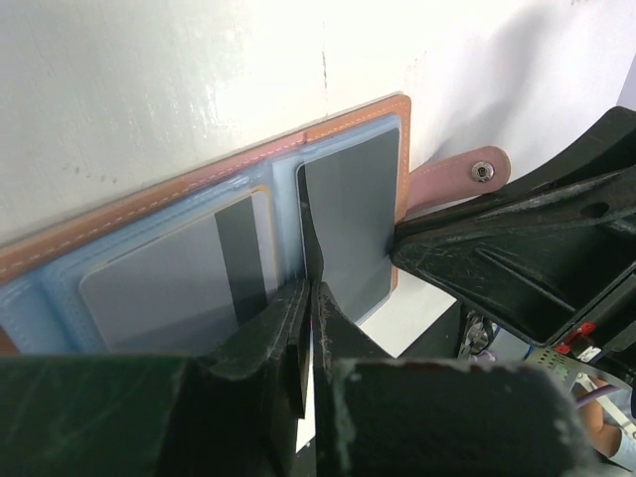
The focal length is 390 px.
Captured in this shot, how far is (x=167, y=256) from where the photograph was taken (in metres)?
0.10

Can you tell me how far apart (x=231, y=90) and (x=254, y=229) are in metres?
0.04

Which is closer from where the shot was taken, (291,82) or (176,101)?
(176,101)

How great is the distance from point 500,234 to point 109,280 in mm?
143

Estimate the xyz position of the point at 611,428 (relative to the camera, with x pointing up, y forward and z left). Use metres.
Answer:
(-0.544, 1.122, -0.844)

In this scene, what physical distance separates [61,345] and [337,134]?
0.333ft

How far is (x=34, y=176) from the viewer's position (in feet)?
0.26

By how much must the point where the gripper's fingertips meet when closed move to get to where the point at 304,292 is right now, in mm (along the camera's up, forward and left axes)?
(0, -26, 1)

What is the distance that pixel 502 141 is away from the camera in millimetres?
251

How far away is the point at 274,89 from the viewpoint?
0.11 metres

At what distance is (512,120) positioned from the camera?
0.25 m

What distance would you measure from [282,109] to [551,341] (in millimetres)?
153

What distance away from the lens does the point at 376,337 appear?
0.747ft

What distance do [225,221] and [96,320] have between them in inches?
1.66

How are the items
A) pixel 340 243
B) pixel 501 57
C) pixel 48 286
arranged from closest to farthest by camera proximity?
pixel 48 286 < pixel 340 243 < pixel 501 57

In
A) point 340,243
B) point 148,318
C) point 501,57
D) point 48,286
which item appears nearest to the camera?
point 48,286

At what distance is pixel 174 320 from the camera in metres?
0.11

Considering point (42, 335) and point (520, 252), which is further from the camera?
point (520, 252)

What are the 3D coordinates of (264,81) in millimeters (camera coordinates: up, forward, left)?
(45, 108, 16)

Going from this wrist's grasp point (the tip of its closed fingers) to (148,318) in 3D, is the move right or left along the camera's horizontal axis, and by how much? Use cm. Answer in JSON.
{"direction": "left", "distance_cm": 4.3}

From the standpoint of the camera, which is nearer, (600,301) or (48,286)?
(48,286)

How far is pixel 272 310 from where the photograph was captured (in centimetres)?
10.6

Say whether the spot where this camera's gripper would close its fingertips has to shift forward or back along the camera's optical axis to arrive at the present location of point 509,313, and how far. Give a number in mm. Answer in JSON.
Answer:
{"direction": "forward", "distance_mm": 27}

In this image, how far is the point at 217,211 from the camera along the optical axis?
11.2 cm

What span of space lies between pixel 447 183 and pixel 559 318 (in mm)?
78

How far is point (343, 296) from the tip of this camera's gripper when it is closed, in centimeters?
3.0

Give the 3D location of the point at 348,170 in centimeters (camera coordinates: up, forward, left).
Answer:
(2.7, 14.4, -1.0)
